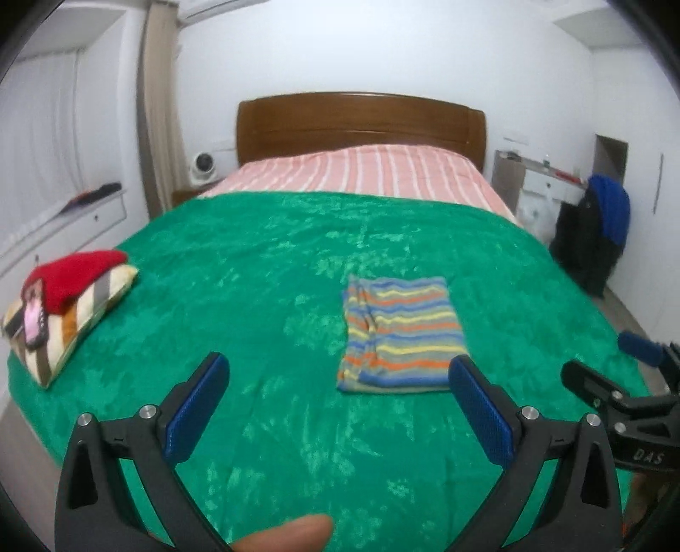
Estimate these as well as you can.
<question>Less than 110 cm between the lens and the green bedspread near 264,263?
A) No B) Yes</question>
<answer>B</answer>
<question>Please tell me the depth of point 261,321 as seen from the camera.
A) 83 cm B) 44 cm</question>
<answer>B</answer>
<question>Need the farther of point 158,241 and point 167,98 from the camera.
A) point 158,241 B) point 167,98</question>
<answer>B</answer>
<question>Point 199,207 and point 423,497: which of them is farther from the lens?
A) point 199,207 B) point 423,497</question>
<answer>A</answer>
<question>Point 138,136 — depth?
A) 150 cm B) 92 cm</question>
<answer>A</answer>
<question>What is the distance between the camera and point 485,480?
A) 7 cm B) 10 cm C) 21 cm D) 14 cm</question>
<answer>C</answer>
